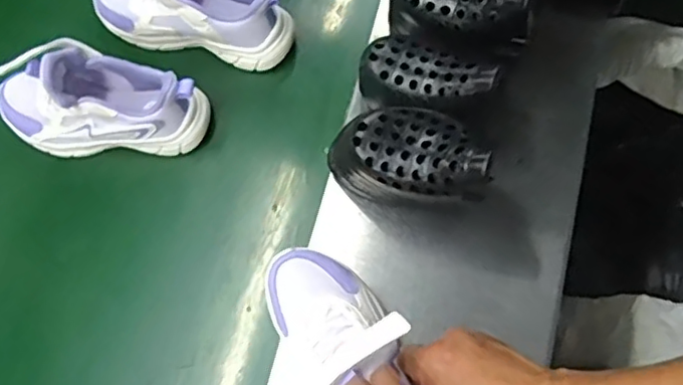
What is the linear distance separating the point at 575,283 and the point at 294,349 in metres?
0.55

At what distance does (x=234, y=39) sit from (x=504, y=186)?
317 millimetres

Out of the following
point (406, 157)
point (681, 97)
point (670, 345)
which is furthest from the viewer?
point (681, 97)

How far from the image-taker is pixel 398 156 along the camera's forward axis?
507 millimetres

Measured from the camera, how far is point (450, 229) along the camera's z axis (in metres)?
0.62

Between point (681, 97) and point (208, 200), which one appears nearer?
point (208, 200)

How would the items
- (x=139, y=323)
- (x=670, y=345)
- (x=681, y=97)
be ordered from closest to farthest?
(x=139, y=323) → (x=670, y=345) → (x=681, y=97)

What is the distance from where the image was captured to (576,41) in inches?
25.78

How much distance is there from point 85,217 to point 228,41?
0.25 meters

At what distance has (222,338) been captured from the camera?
2.082 ft

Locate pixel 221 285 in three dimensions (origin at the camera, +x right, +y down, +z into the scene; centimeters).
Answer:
(-12.8, 9.9, 65.6)

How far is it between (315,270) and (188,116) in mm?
217

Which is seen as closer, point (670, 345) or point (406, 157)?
point (406, 157)

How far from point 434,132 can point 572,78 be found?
0.717 feet

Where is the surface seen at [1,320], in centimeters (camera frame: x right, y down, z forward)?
(-36.2, 13.6, 63.9)

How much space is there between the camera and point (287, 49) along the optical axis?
2.241ft

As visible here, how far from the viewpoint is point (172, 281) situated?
657mm

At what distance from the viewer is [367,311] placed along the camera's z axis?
0.55 metres

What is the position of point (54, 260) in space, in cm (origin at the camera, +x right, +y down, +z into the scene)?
(-31.5, 7.6, 66.2)

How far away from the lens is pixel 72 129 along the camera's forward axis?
2.114 ft

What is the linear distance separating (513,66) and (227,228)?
1.120 ft

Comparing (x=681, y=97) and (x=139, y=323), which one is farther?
(x=681, y=97)

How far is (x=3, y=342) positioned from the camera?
0.64 meters
